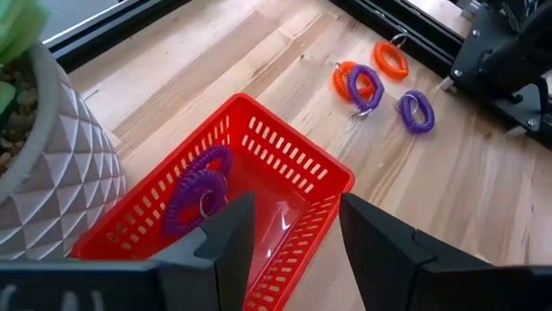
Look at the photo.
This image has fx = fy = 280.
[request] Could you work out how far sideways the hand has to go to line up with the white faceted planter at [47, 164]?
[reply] 4 in left.
